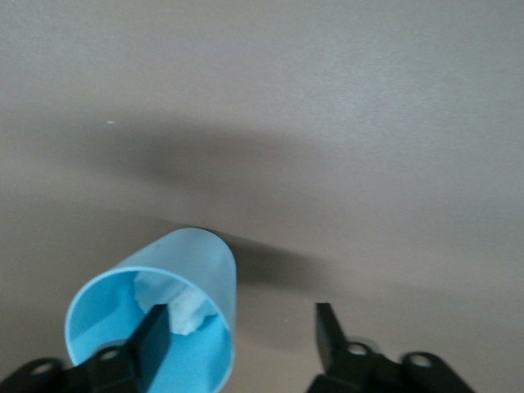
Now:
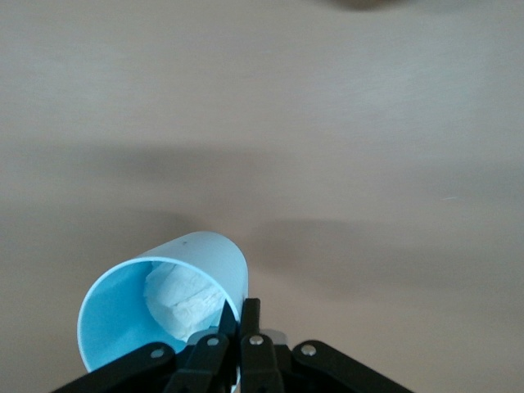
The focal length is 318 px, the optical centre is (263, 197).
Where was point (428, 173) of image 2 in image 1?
[70, 78]
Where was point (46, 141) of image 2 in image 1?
out of view
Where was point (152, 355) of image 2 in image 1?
on the gripper
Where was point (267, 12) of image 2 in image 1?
out of view
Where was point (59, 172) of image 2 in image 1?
out of view
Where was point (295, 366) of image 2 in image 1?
on the gripper
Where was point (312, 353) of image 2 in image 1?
on the gripper
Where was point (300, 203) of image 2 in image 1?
out of view
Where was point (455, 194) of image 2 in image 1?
[109, 115]
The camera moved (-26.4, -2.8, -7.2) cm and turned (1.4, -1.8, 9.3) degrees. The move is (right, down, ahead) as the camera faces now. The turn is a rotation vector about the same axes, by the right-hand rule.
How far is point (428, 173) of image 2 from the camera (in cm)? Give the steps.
Match in image 1: (70, 78)
Lens distortion: small
With the camera's turn undone = (70, 78) rotated by (-1.4, 1.8, -9.3) degrees = (69, 120)
Disparity in x = 69 - 428 = -359 px
Pixels from centre = 69 - 263 = -194 px
Depth = (focal length * move right - pixels from centre * move ahead) / disparity = (318 * (-26.4) - (-194) * (-7.2)) / (-359) = (-8395.2 - 1396.8) / (-359) = -9792 / (-359) = 27.3 cm
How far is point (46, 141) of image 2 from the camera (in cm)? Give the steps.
Match in image 1: out of view, so can't triangulate
Estimated depth: about 27.7 cm
